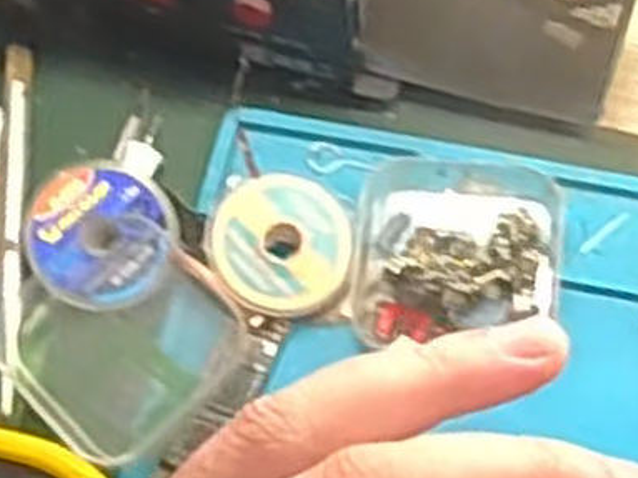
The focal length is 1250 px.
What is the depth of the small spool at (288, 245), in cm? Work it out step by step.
Opposite edges: (206, 245), (353, 245)
True size ≈ 4.6 cm
Size in the image = 353 - 206 = 147 px
Depth = focal length · true size / size in the image = 1250 · 4.6 / 147 = 39.1 cm
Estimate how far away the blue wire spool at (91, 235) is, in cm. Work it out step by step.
Opposite edges: (22, 235), (179, 235)
True size ≈ 4.9 cm
Size in the image = 179 - 22 = 157 px
Depth = focal length · true size / size in the image = 1250 · 4.9 / 157 = 39.0 cm
